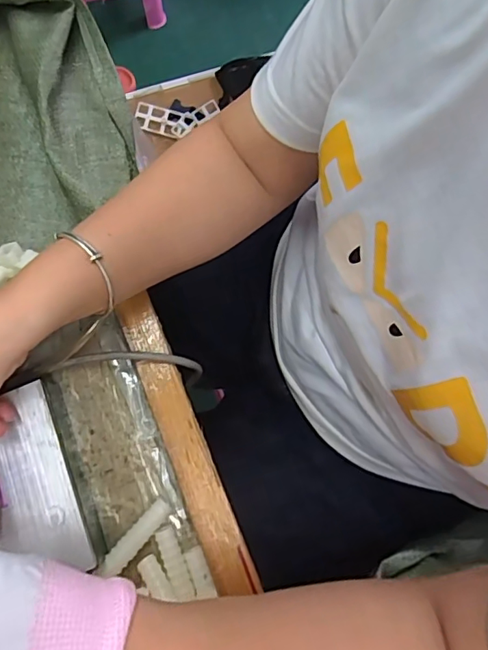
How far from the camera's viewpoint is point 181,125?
838 mm

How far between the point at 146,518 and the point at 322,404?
16.3 centimetres

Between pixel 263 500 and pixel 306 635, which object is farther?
pixel 263 500

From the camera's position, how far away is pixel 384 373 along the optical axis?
0.319 metres

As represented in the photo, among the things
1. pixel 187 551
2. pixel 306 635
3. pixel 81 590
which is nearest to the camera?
pixel 81 590

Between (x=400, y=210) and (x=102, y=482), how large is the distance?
0.289 metres

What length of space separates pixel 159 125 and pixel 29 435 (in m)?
0.645

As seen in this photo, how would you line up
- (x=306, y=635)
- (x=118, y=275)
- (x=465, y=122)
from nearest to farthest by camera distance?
1. (x=465, y=122)
2. (x=306, y=635)
3. (x=118, y=275)

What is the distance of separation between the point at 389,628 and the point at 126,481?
19.1cm

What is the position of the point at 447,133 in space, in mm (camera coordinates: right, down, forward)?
(90, -86, 223)

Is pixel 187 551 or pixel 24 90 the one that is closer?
pixel 187 551

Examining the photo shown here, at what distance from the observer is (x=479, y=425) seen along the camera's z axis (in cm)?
25.9

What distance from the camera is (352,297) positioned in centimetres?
31.8

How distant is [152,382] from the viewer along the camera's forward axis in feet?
1.297

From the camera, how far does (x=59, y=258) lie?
1.021 feet

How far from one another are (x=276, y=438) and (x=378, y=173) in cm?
30.1

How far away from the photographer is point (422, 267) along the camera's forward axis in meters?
0.260

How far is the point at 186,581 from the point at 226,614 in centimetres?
9.0

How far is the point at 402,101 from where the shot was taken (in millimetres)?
234

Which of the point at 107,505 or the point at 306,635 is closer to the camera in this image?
the point at 306,635

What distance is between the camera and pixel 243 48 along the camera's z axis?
54.50 inches

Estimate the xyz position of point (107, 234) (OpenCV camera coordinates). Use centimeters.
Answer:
(-8.9, -6.0, 31.9)

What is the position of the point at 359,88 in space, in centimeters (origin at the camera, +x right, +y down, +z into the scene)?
(6.0, -12.4, 25.4)
